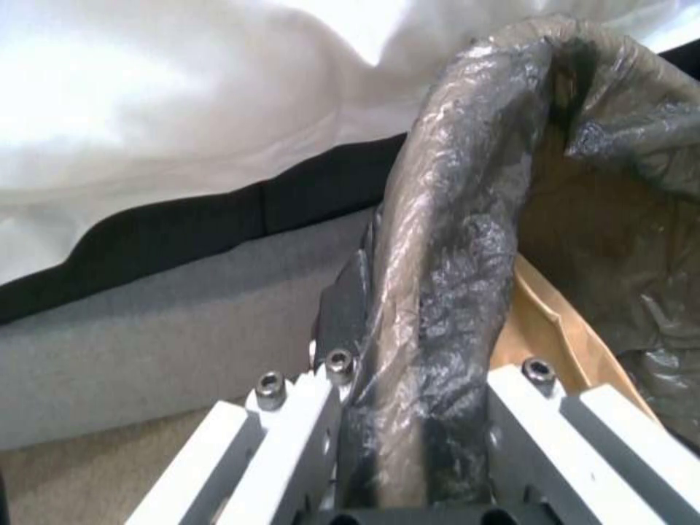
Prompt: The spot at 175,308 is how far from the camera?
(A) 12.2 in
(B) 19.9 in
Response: A

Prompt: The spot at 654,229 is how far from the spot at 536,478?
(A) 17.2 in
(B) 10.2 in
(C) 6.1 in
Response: C

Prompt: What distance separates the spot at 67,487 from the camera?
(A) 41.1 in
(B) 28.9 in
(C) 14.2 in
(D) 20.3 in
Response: C

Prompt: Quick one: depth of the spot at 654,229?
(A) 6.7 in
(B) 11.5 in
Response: A

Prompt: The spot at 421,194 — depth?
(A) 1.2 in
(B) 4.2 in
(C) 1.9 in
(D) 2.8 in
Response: B

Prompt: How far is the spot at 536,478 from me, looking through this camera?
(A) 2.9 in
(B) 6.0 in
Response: A

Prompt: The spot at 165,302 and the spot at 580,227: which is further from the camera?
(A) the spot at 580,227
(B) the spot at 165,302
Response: B

